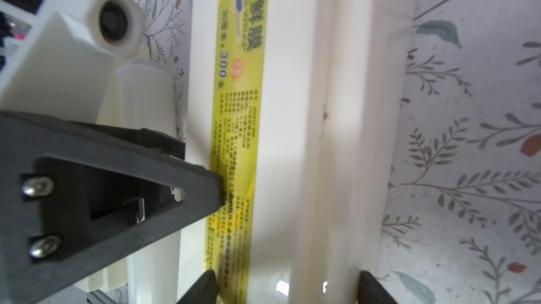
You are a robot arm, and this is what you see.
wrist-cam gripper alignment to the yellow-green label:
Left by 19 mm / up by 108 mm
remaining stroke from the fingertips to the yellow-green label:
45 mm
